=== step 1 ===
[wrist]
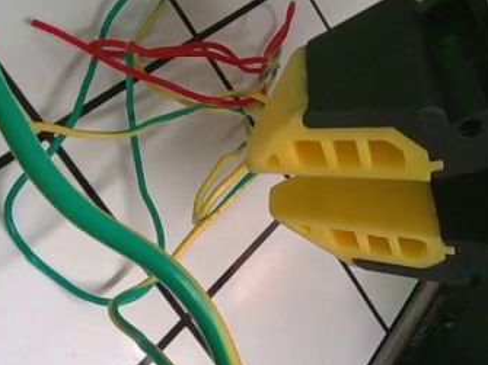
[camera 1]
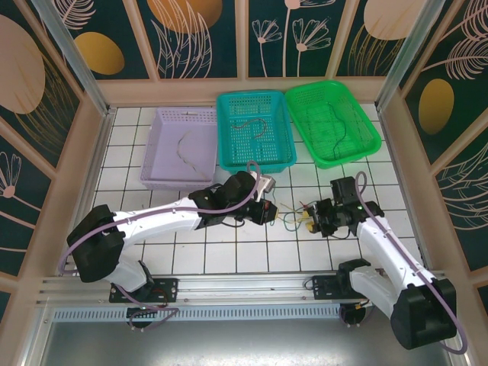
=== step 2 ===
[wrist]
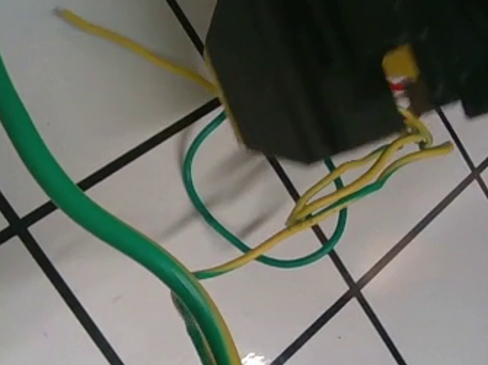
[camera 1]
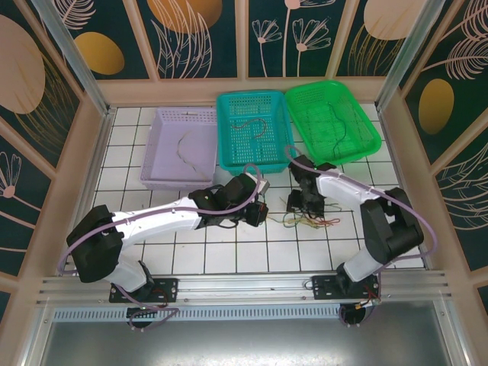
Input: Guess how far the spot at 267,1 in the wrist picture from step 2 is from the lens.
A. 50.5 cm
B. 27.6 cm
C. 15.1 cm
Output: C.
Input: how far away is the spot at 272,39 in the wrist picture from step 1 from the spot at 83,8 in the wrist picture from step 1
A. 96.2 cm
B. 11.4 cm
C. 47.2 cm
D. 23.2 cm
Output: B.
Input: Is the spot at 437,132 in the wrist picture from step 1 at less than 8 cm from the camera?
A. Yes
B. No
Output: B.
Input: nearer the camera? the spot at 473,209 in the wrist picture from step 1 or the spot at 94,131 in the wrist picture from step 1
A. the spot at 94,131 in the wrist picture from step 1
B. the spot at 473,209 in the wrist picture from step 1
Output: B.
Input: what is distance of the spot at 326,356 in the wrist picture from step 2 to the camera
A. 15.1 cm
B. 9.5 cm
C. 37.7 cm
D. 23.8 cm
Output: D.
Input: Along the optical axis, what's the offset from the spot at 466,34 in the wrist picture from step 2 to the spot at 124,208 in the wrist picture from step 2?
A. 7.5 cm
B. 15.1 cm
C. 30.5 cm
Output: A.
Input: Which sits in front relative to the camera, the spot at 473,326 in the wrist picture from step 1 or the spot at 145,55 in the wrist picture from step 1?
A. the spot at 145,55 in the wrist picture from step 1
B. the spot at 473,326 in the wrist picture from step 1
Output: A.
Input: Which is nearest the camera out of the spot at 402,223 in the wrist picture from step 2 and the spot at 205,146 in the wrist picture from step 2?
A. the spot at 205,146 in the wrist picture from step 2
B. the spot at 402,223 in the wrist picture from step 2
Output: A.
